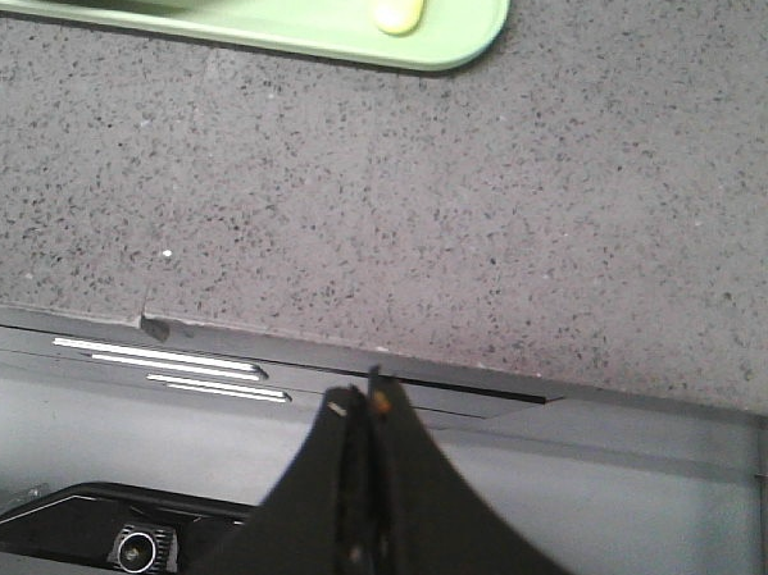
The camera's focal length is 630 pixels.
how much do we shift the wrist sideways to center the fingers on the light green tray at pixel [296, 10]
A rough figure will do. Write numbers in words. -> Left three centimetres
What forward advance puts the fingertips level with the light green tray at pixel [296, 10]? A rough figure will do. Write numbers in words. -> Twenty-two centimetres
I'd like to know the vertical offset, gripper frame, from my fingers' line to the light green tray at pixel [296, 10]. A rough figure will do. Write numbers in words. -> Up eight centimetres
